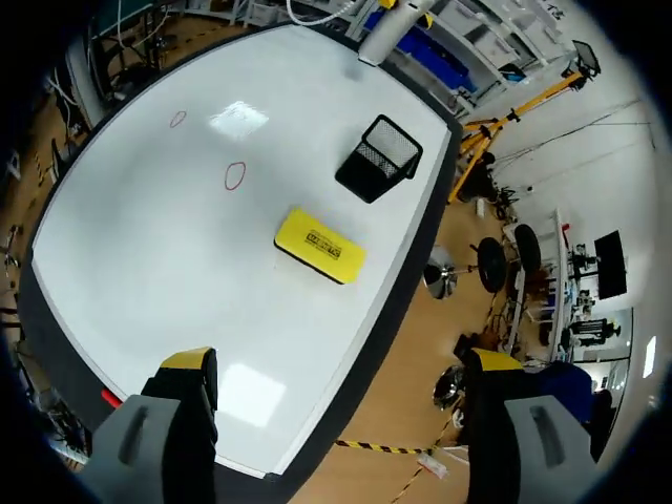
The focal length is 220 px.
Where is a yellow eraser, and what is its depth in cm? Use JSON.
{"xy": [301, 236], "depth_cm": 25.7}
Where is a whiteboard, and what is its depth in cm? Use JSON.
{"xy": [158, 263], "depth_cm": 20.2}
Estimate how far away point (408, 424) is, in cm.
115.0
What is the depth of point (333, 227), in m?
0.303
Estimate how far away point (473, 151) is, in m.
1.484
